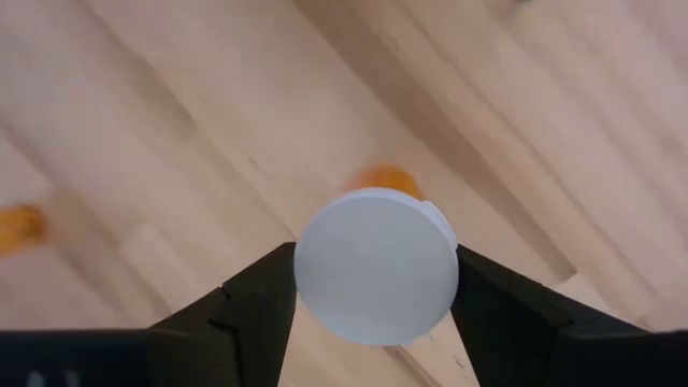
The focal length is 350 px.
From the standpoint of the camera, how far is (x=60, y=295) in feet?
1.049

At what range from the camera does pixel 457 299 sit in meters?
0.093

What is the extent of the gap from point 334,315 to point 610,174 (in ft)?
0.710

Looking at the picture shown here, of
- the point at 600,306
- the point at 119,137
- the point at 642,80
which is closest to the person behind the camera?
the point at 642,80

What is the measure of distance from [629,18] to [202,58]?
10.72 inches

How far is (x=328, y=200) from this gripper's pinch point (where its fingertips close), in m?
0.148

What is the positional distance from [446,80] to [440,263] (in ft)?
0.545

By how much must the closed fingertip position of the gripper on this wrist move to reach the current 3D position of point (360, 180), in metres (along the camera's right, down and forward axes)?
(0.003, -0.029, 0.139)

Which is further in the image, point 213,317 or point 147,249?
point 147,249

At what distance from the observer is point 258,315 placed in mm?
69

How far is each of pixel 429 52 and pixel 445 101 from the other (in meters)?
0.033

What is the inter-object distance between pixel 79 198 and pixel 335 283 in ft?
0.978

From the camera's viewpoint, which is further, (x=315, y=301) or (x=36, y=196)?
(x=36, y=196)

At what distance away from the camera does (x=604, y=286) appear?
234 mm

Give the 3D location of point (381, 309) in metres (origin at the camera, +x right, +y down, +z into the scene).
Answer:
(0.011, 0.031, 0.096)

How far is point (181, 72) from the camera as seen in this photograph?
0.837 ft

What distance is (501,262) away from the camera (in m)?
0.243

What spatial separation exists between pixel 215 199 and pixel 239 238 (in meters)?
0.035

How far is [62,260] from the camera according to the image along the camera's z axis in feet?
1.020

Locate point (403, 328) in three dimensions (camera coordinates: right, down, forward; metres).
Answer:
(0.017, 0.037, 0.096)

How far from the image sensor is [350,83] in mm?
236

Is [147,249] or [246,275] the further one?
[147,249]

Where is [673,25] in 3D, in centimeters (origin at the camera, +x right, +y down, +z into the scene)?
(19.0, -9.7, 19.8)

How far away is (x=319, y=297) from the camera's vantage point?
0.319ft

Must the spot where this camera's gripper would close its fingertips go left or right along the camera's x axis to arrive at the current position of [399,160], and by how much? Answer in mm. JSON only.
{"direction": "right", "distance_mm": 30}

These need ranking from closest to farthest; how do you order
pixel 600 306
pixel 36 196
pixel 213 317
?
1. pixel 213 317
2. pixel 600 306
3. pixel 36 196

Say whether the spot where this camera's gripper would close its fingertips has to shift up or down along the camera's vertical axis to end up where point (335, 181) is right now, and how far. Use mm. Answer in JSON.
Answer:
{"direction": "up", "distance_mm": 29}
